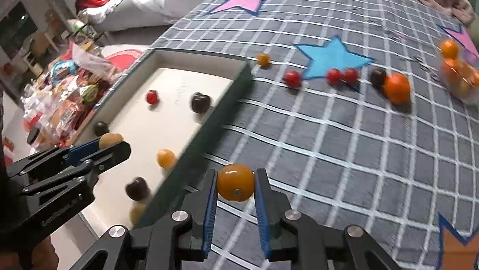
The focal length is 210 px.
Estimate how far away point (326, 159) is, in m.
0.198
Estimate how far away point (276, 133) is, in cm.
23.1
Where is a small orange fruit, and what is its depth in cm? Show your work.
Pixel: (235, 186)
Endpoints: (235, 163), (235, 201)
Span in the image = 201 − 163 = 38 px
True span ≈ 2.1 cm
Distance = focal length × true span ÷ span in the image = 210 × 2.1 ÷ 38 = 11.6 cm
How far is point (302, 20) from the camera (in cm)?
35.3
